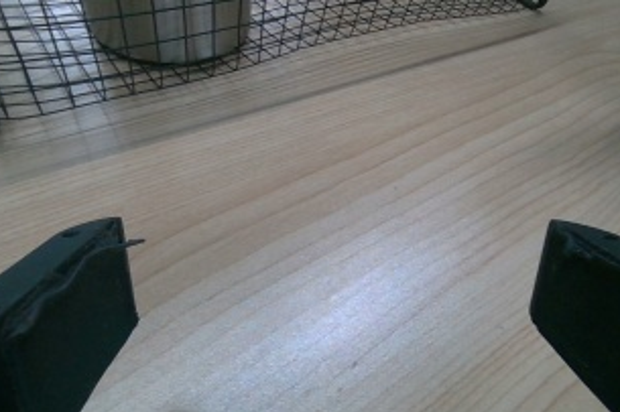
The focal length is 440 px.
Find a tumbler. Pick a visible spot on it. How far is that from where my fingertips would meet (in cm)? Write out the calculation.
Where the fingertips would meet: at (345, 268), depth ~ 11.2 cm
Tumbler: at (169, 25), depth ~ 20.6 cm
Ahead = object depth - fingertip depth = 20.6 - 11.2 = 9.4 cm
Right of the fingertips ~ -7.3 cm
Down from the fingertips ~ -10.9 cm
Total distance = sqrt(ahead**2 + right**2 + down**2) = sqrt(9.4**2 + (-7.3)**2 + (-10.9)**2) = 16.1 cm
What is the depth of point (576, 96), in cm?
25.9
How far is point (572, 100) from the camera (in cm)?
25.5
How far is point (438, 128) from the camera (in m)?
0.222
